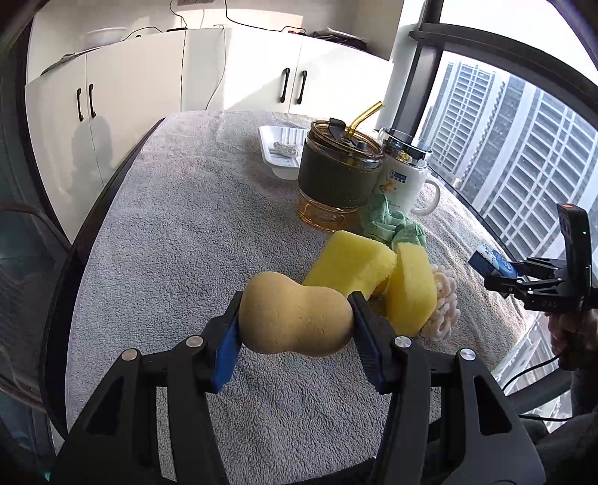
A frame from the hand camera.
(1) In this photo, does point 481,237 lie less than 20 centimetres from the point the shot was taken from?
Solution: No.
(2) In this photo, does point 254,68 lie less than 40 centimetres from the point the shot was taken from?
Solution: No.
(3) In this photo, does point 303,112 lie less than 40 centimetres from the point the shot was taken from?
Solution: No.
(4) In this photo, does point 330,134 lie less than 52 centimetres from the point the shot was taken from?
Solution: Yes.
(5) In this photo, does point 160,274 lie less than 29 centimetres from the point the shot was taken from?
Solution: Yes.
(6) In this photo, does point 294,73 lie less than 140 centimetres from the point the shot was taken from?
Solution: Yes.
